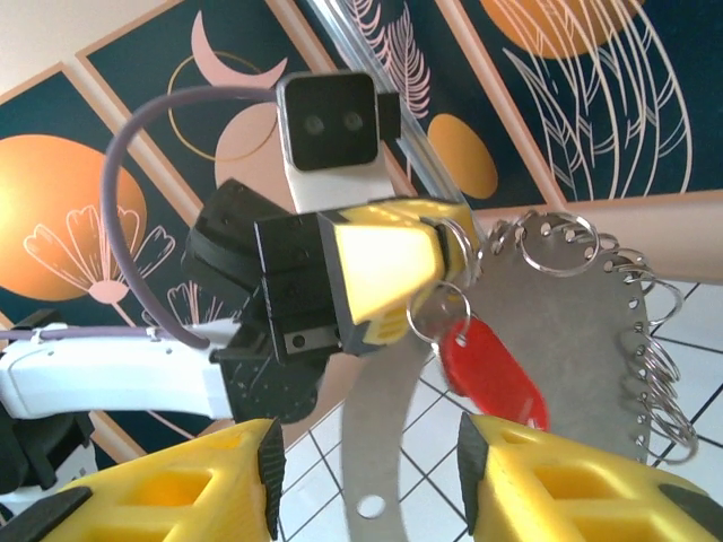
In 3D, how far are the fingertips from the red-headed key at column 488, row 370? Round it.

Around 5 cm

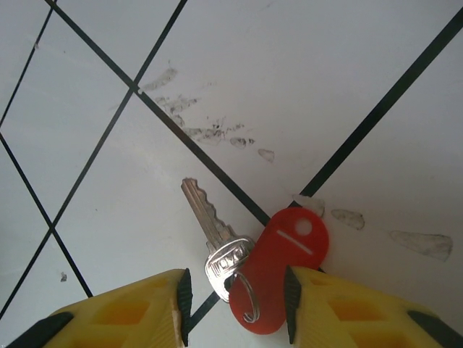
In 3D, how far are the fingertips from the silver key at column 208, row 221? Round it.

Around 3 cm

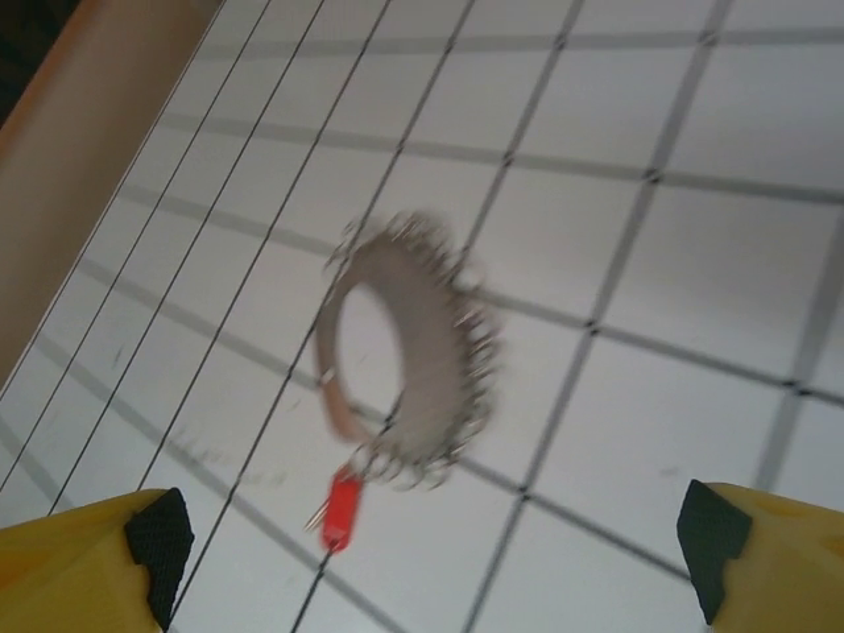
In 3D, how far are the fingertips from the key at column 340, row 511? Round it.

Around 26 cm

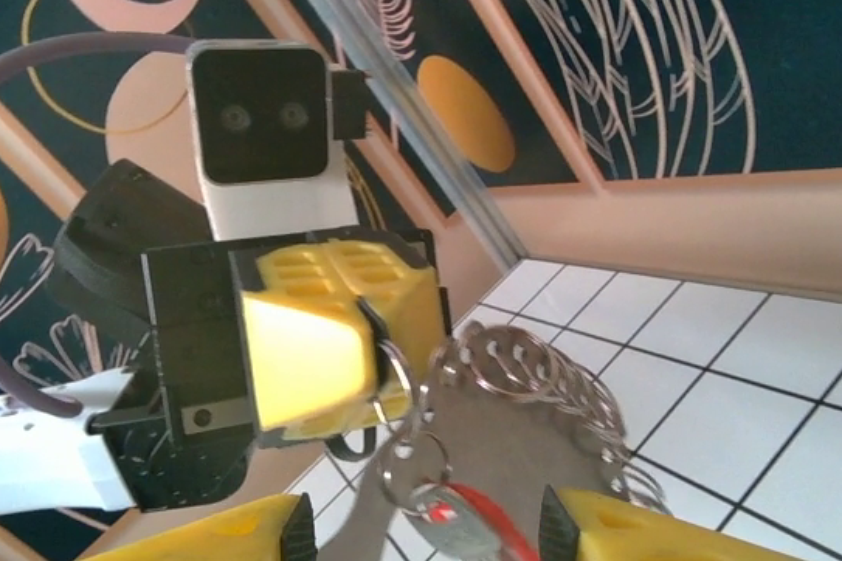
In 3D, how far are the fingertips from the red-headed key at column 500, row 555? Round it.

Around 4 cm

